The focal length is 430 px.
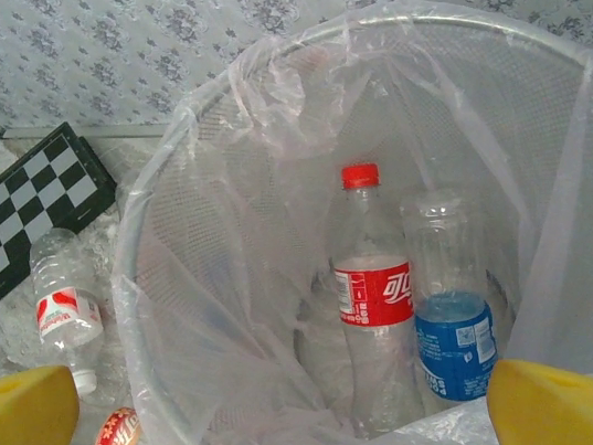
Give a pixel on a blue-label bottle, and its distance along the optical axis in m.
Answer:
(454, 342), 0.337 m

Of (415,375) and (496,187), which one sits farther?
(415,375)

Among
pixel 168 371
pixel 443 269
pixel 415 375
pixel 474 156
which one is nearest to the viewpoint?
pixel 168 371

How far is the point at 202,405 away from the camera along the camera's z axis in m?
0.199

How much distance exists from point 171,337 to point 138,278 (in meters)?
0.035

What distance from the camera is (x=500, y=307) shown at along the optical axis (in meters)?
0.427

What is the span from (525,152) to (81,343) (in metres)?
0.514

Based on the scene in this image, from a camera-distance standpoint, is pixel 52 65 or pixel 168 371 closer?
pixel 168 371

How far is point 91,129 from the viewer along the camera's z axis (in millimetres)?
741

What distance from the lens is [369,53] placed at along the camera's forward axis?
26.2 cm

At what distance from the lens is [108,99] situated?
0.679 metres

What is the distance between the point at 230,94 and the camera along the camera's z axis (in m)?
0.265

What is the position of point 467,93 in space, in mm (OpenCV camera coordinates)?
(104, -79, 266)

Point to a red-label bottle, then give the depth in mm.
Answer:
[371,287], 347 mm

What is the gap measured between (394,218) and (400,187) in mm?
28

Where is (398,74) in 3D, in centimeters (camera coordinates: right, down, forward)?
(6.4, -9.4, 27.4)

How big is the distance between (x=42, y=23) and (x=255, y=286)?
482 millimetres

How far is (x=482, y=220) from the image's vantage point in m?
0.350

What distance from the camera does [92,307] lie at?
531 mm
